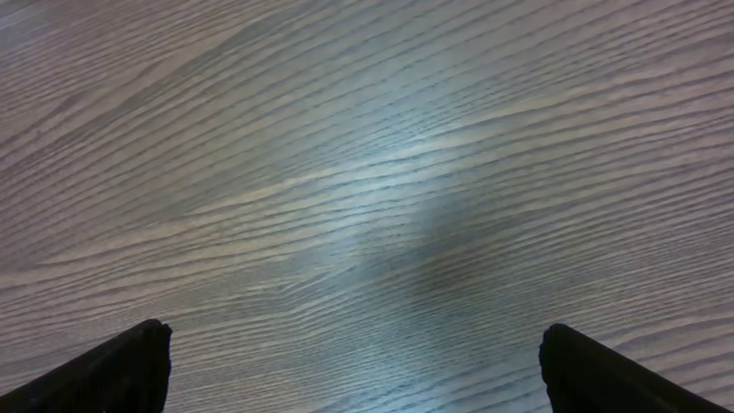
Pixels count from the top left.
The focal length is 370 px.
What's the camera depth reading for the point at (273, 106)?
10.7 in.
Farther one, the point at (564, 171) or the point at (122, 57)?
The point at (122, 57).
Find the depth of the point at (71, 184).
11.7 in.
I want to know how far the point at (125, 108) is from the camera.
11.4 in.
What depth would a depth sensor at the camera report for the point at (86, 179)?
11.6 in.
